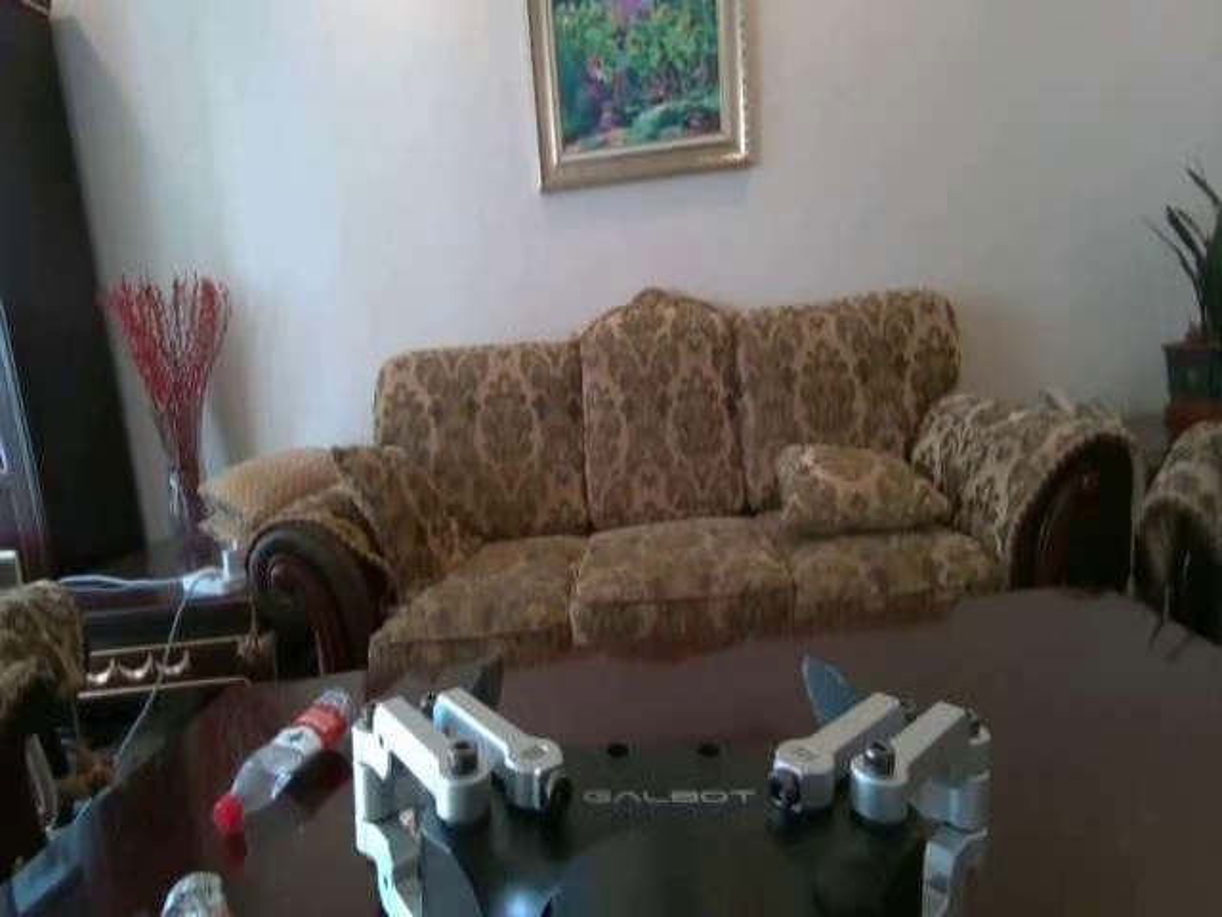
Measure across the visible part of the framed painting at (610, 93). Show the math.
Real size ≈ 77.5 cm
Opposite edges: (535, 95), (745, 92)
Size in the image = √((745 - 535)² + (95 - 92)²) = 210 px
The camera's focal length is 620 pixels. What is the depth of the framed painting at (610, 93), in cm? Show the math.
Depth = focal length · real size / size in the image = 620 · 77.5 / 210 = 228.8 cm
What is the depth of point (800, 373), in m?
2.071
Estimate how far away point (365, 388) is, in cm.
245.5
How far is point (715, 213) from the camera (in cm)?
234.8
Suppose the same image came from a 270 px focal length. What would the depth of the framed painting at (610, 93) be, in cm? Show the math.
Depth = focal length · real size / size in the image = 270 · 77.5 / 210 = 99.6 cm
